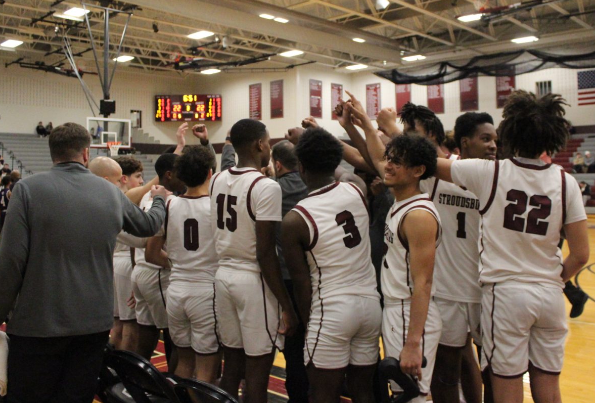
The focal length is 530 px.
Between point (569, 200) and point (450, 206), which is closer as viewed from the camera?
point (569, 200)

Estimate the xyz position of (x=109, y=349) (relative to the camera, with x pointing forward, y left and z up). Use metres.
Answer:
(3.07, 1.09, -0.86)

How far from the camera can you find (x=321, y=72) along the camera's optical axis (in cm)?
2134

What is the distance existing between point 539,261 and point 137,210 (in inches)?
76.5

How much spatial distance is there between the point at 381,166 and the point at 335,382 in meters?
1.07

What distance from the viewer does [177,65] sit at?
1885 cm

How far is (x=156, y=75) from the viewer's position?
76.6 feet

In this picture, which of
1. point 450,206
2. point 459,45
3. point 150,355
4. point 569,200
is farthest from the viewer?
point 459,45

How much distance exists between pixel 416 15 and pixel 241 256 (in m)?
14.0

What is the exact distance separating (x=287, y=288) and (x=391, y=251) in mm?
902

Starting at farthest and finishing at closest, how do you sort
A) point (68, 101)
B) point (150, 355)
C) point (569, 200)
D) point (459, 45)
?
point (68, 101)
point (459, 45)
point (150, 355)
point (569, 200)

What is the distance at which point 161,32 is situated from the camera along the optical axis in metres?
15.7

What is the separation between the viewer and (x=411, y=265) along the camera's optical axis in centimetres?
222

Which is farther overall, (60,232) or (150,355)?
(150,355)

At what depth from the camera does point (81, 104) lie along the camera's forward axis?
872 inches

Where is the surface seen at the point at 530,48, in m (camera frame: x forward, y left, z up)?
(17.46, -7.66, 5.03)

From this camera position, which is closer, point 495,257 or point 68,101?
point 495,257

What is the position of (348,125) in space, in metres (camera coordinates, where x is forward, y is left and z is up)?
(2.99, -0.29, 0.43)

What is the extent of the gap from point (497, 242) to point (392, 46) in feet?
52.6

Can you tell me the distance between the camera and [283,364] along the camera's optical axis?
443cm

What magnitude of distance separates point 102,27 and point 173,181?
593 inches

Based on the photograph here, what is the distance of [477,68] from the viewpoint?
13962 millimetres

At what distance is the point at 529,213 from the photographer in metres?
2.28
